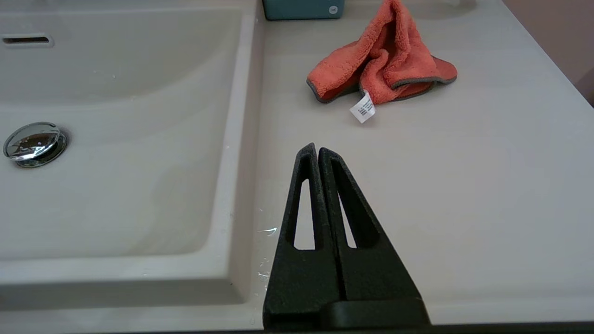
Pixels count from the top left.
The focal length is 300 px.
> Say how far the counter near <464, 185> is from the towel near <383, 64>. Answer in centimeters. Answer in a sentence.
In the real scene, the counter near <464, 185> and the towel near <383, 64> are separated by 14.4 cm, point to point.
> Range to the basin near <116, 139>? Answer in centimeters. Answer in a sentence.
Along the camera's viewing axis, the basin near <116, 139> is 38.4 cm out.
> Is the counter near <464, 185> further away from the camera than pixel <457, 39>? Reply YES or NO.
NO.
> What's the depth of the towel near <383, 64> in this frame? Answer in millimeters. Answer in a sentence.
The towel near <383, 64> has a depth from the camera of 310 mm.
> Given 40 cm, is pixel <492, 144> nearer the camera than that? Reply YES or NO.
YES.
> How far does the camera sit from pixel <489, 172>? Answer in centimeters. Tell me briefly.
The camera sees pixel <489, 172> at a depth of 27.1 cm.
